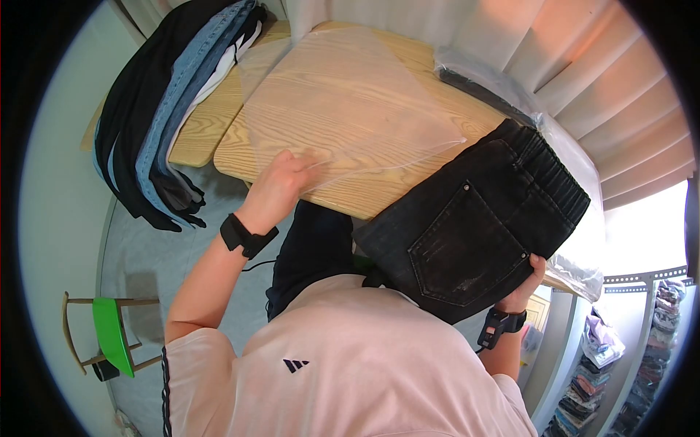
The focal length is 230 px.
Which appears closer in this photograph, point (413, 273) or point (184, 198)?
point (413, 273)

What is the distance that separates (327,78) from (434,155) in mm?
292

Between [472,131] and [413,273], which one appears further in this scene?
[472,131]

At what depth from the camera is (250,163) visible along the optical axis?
1.189 ft

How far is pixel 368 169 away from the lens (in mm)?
380

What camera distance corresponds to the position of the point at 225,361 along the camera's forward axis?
176mm

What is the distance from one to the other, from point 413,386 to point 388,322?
8.5 cm

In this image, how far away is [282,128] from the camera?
1.257ft

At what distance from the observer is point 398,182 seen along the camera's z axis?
0.382 metres

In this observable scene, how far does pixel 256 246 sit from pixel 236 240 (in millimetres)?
38

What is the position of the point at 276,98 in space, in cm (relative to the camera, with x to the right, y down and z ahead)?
(-18.2, -27.7, 39.9)

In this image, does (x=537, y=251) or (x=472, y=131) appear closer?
(x=537, y=251)

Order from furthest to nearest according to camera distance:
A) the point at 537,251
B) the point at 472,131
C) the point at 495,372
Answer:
the point at 472,131 > the point at 495,372 > the point at 537,251

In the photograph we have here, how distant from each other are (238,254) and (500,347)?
425 millimetres

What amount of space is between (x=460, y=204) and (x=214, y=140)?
478mm

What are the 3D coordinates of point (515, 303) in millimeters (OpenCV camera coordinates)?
(244, 122, 281)

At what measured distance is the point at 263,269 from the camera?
102.1cm

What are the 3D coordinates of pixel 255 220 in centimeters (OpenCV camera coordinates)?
(-13.9, -0.9, 27.0)

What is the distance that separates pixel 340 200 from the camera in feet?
1.198

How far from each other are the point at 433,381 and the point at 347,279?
11.64 inches

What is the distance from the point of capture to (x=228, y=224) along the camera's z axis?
0.259 metres

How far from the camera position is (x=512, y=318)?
10.83 inches

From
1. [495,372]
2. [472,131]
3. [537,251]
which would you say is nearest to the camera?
[537,251]
